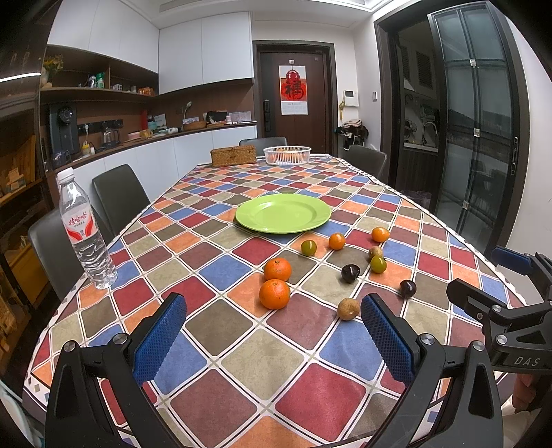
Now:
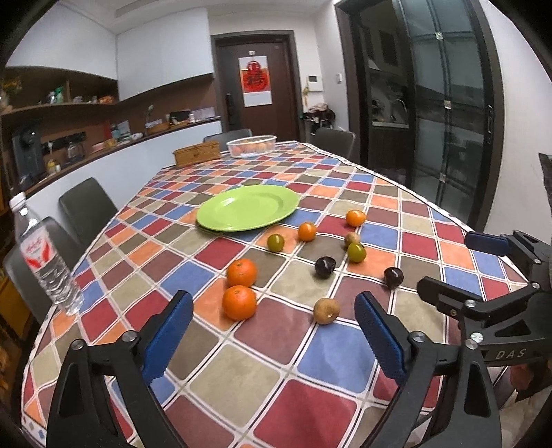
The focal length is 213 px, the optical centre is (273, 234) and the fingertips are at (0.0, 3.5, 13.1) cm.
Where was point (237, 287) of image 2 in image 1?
[275, 280]
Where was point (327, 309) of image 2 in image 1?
[350, 307]
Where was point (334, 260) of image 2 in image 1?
[359, 268]
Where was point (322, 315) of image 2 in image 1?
[345, 311]
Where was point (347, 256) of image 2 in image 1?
[370, 267]
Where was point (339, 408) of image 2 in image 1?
[351, 391]
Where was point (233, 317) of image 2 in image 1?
[268, 306]
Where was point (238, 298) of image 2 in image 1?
[275, 290]
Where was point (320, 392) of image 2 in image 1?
[336, 376]
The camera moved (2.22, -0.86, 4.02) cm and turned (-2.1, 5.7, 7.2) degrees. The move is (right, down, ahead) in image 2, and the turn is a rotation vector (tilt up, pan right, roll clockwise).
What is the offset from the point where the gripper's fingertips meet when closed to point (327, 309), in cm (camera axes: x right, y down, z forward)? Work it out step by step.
Same point in image 1: (350, 307)
Lens distortion: small
With the camera's turn undone = (350, 307) rotated by (2.1, -5.7, -7.2) degrees = (334, 288)
Shift in y = 288 - 309 = -21 px
Pixels from centre = 288 - 234 = 54 px
Depth = (focal length · move down - pixels from centre · move ahead) / shift = (213 · (-0.86) - 54 · 4.02) / (-21) = (-183.18 - 217.08) / (-21) = -400.26 / (-21) = 19.1 cm
Right of the camera ≈ 5.2 cm
Down from the camera ≈ 7.3 cm
From the fingertips = (right, down, depth) - fingertips = (5.2, 7.3, 19.1) - (0.0, 3.5, 13.1) = (5.2, 3.8, 6.0) cm
Would the fingertips close on that exact spot? no
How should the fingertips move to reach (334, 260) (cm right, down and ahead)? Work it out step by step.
Same point in image 1: (359, 268)
Lens distortion: too large to triangulate
Depth ≈ 26.9 cm
Right of the camera ≈ 8.0 cm
Down from the camera ≈ 3.4 cm
From the fingertips = (right, down, depth) - fingertips = (8.0, 3.4, 26.9) - (0.0, 3.5, 13.1) = (8.0, -0.1, 13.8) cm
Would the fingertips close on that exact spot? no
